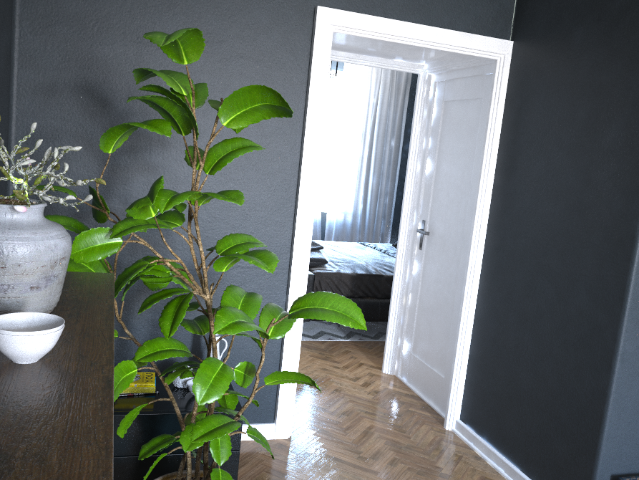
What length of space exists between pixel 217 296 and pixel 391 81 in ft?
18.5

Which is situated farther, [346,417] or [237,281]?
[346,417]

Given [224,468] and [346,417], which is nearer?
[224,468]

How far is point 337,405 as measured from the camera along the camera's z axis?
13.2 ft

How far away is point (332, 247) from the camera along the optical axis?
6428 millimetres

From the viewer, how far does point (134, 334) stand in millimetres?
3169

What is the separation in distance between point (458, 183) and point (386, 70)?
4.48 metres

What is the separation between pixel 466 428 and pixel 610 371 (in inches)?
46.6

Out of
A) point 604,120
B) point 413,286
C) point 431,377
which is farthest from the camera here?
point 413,286

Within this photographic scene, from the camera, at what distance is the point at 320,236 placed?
26.9 feet

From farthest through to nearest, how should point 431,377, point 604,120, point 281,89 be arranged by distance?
1. point 431,377
2. point 281,89
3. point 604,120

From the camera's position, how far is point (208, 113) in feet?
10.2

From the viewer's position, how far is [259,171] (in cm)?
323

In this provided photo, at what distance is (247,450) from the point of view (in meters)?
3.29

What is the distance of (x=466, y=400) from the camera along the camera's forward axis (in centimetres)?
374

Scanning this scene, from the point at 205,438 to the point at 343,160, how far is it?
21.0 ft

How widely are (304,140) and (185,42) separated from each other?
1.32 m

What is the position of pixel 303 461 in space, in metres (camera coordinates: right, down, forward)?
(-0.08, 1.13, 3.25)

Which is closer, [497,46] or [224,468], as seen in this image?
[224,468]

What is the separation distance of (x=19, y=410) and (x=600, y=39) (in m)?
2.84

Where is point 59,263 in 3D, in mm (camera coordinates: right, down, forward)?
(-532, 48, 1297)

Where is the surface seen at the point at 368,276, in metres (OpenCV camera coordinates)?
(0.43, 0.32, 5.55)

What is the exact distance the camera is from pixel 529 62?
11.0 ft
